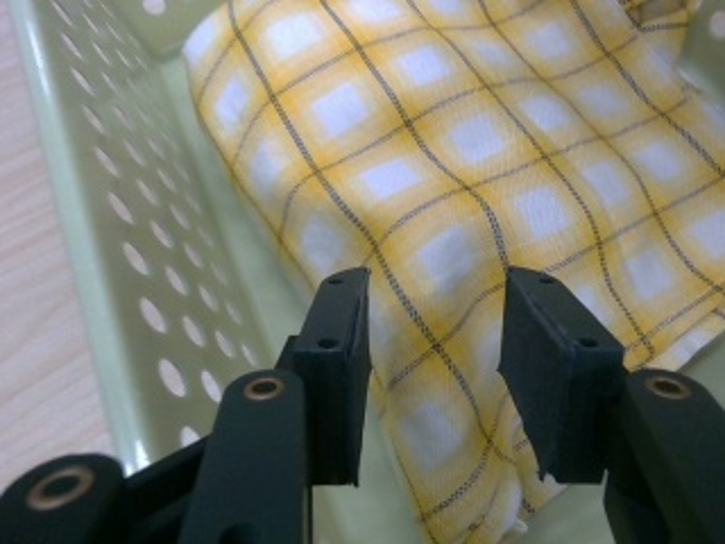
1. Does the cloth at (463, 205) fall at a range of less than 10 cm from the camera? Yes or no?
No.
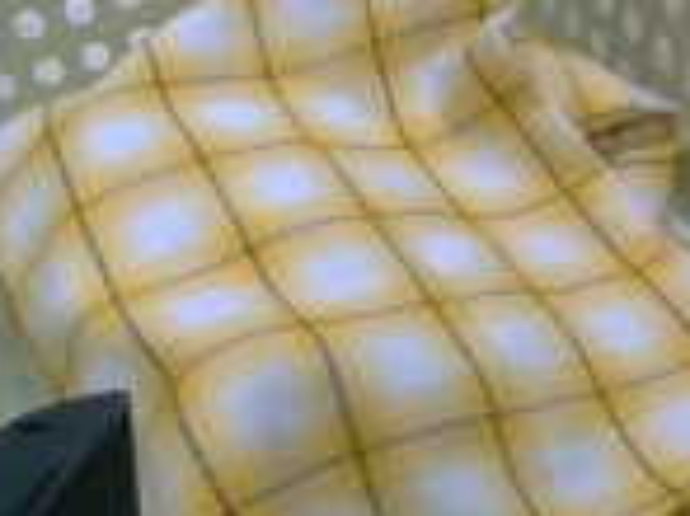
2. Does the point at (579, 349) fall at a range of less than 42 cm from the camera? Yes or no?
Yes.
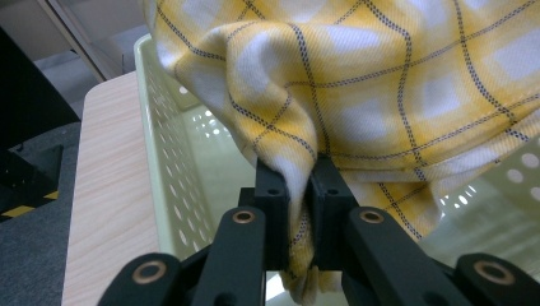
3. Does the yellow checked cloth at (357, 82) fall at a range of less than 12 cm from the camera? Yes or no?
Yes.
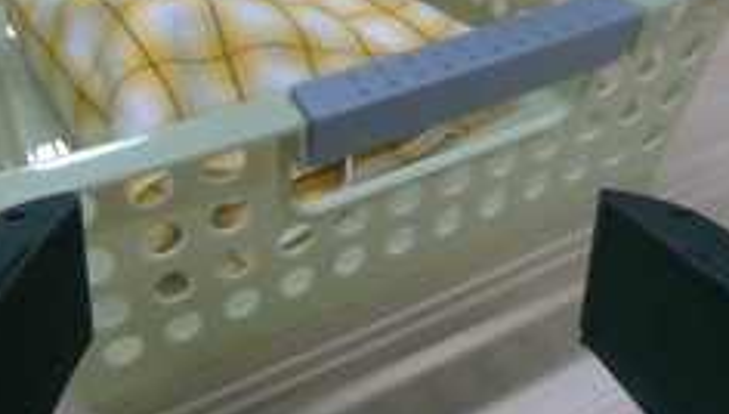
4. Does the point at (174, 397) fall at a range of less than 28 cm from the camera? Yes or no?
Yes.
